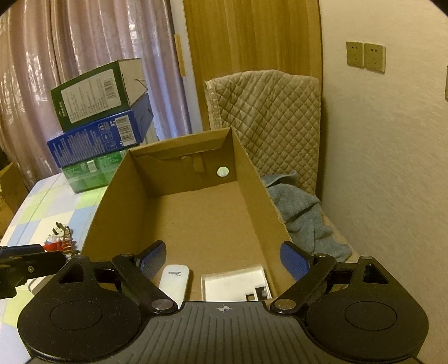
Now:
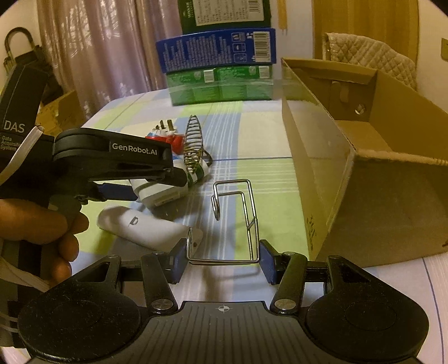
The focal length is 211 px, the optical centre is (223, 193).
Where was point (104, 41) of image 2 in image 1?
[34, 106]
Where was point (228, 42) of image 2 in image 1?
[97, 134]
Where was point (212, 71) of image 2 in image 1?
[93, 162]
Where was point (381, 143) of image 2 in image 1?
[239, 208]
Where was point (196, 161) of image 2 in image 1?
hidden
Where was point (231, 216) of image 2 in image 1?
hidden
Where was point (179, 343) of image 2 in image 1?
on the gripper
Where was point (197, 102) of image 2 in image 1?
[90, 189]
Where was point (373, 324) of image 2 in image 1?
on the gripper
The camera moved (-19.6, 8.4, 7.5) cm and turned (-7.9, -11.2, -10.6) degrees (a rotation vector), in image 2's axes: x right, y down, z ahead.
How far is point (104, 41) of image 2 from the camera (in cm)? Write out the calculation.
Match in image 1: (34, 106)
Lens distortion: too large to triangulate
Depth by eye ≈ 107.5 cm
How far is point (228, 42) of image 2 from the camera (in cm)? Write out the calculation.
Match in image 1: (97, 134)
Lens distortion: too large to triangulate
Depth by eye ≈ 38.3 cm
